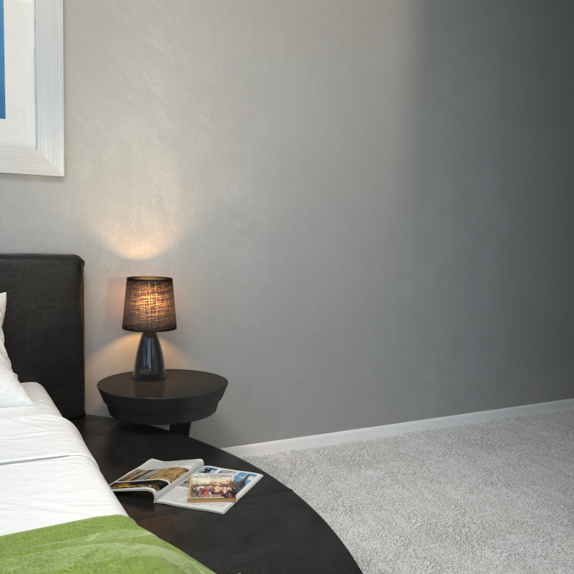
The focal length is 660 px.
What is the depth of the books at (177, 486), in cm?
197.1
